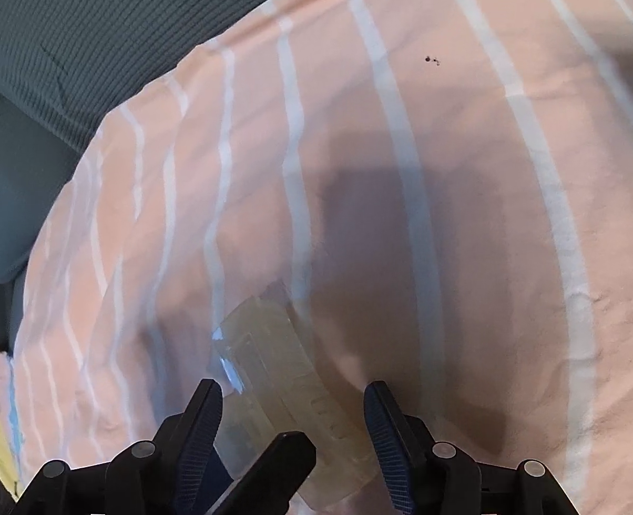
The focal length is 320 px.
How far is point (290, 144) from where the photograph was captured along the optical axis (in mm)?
160

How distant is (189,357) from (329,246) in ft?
0.335

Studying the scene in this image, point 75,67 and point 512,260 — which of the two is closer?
point 512,260

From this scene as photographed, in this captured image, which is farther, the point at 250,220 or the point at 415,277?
the point at 250,220

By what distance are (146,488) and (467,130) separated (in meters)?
0.154

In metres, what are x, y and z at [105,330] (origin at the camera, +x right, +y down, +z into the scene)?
(-0.169, 0.053, 0.215)

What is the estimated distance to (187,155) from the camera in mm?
212

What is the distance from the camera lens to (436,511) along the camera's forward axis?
5.5cm

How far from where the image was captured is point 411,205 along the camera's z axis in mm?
119

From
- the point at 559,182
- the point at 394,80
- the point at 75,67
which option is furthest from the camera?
the point at 75,67

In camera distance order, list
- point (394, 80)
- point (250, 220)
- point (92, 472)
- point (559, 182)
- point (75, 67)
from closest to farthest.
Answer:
1. point (92, 472)
2. point (559, 182)
3. point (394, 80)
4. point (250, 220)
5. point (75, 67)

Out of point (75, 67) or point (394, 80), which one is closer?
point (394, 80)

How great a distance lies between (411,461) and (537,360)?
0.176 ft

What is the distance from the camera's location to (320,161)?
14.5 centimetres

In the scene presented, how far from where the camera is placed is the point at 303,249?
14.3 cm

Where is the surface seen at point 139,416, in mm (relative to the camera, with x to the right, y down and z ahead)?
(-123, 107, 180)

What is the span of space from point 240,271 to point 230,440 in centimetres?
8.1

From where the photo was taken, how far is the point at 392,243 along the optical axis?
0.121m

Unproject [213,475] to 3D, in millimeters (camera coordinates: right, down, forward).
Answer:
(-42, 89, 106)

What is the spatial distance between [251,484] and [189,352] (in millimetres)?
110

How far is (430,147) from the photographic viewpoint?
118 millimetres

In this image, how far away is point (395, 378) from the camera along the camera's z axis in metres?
0.108

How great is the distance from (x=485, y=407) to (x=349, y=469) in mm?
55
